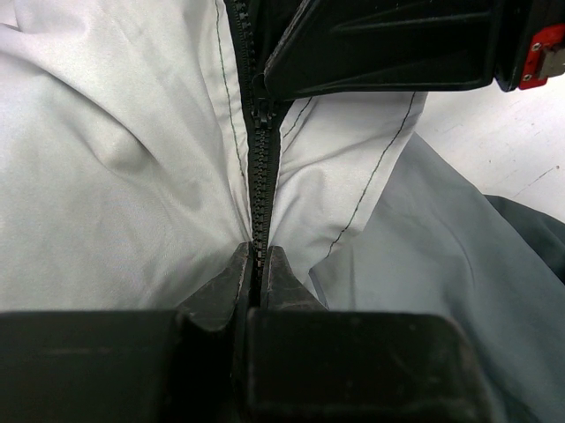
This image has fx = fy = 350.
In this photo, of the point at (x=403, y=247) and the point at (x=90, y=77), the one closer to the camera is the point at (x=90, y=77).
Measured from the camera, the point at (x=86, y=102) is 11.1 centimetres away.
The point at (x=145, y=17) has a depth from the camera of 11.9 centimetres.
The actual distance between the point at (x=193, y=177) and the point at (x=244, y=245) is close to 3.4 centimetres.
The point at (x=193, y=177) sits 12.9 centimetres from the camera.
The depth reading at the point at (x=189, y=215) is 13.0 centimetres.
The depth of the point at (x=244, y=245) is 14.2 centimetres.
